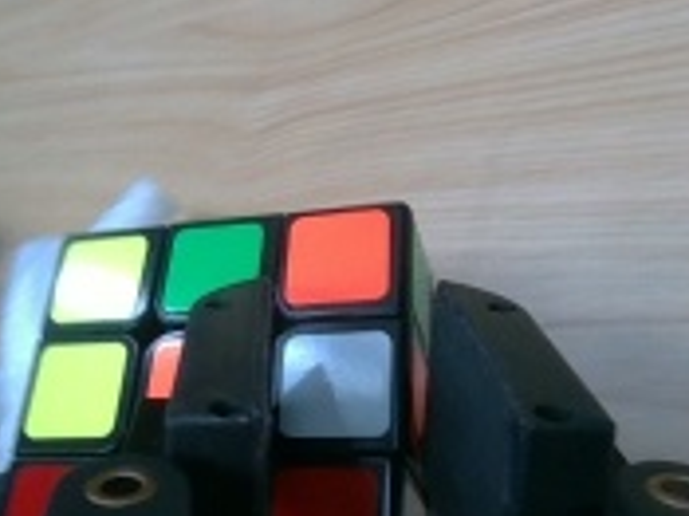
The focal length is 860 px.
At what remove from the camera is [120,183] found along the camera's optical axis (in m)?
0.260

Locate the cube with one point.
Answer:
(222, 269)

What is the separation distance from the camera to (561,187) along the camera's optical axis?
0.575 ft

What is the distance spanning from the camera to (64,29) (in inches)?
13.10

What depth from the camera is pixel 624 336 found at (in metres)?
0.153

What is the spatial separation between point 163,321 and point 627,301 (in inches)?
3.40

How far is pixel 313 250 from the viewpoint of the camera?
113 millimetres

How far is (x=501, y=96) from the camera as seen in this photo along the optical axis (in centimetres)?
19.6

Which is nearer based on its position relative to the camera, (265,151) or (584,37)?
(584,37)

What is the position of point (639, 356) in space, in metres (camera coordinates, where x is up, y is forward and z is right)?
(-0.017, 0.150, 0.050)

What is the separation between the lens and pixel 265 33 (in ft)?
0.844

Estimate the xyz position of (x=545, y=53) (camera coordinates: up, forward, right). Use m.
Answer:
(0.044, 0.195, 0.043)

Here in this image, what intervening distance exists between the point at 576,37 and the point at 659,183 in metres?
0.045

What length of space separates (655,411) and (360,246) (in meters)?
0.065

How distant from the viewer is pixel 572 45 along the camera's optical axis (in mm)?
192

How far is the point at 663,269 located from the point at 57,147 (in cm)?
20.9

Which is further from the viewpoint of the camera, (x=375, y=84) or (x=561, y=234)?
(x=375, y=84)

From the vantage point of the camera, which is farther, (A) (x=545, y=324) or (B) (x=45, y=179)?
(B) (x=45, y=179)
